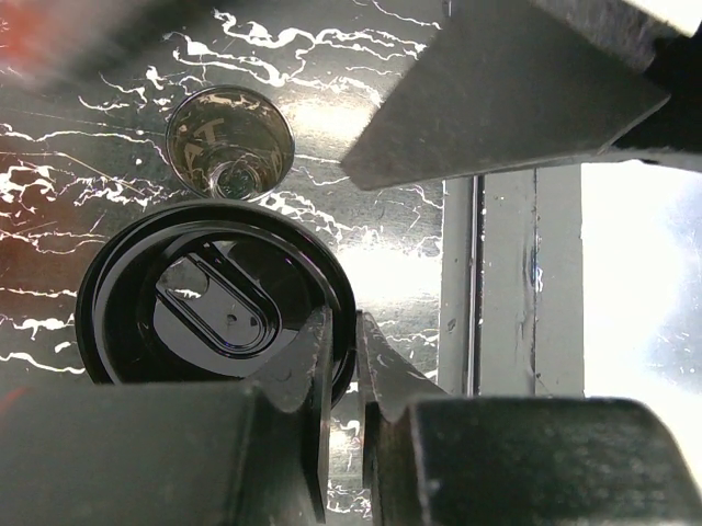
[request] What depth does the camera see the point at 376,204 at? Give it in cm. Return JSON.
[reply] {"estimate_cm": 41.9}
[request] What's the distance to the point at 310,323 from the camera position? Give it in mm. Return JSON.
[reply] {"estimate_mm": 127}
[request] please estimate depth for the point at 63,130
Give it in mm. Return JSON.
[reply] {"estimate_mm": 362}
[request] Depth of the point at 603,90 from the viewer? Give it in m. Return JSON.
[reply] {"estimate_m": 0.099}
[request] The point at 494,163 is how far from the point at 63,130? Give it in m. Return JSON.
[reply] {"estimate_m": 0.390}
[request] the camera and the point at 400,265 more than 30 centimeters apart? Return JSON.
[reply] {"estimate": true}
